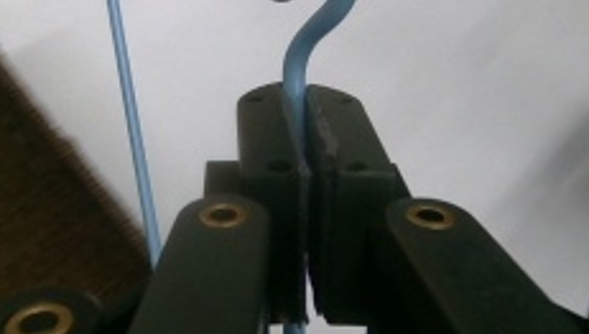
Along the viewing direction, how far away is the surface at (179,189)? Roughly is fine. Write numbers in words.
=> Thirty-eight centimetres.
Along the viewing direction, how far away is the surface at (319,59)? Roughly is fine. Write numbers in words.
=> Forty-five centimetres.
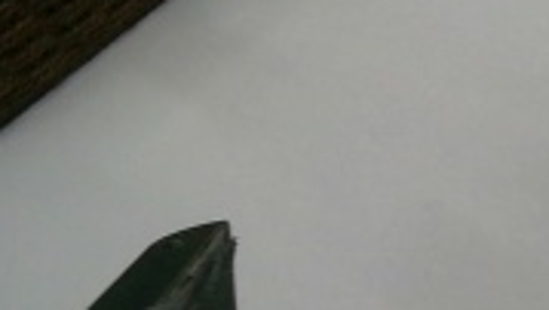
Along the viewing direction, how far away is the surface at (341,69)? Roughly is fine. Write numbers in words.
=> Thirty-two centimetres.
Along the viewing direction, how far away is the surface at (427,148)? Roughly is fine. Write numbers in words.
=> Twenty-seven centimetres.
